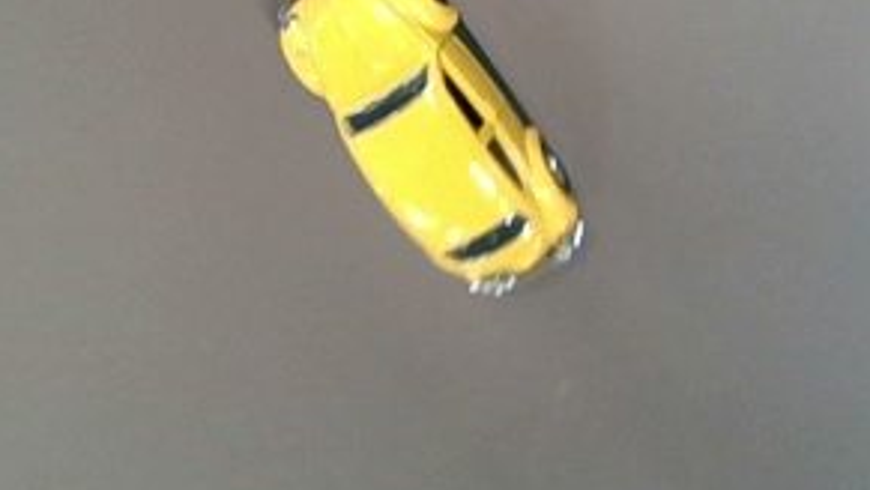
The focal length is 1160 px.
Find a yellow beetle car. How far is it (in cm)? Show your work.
Pixel: (443, 141)
Opposite edges: (359, 169), (497, 74)
Size in the image = √((497 − 359)² + (169 − 74)²) = 168 px
Actual size ≈ 4.9 cm
Distance = focal length × actual size / size in the image = 1160 × 4.9 / 168 = 33.8 cm
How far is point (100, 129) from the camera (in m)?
0.376
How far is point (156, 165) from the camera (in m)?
0.376
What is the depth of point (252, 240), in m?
0.379
